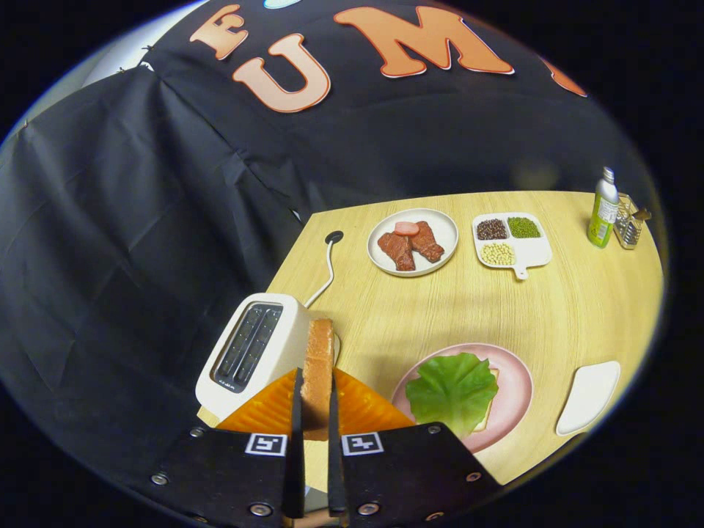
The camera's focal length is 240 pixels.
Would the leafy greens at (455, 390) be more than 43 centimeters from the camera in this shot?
no
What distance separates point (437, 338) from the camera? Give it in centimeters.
35.0
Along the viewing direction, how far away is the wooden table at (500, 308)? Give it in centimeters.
33.5
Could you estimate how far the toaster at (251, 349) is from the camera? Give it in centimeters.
27.0
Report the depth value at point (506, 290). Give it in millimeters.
352
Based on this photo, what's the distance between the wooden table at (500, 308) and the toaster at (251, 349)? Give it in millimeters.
382
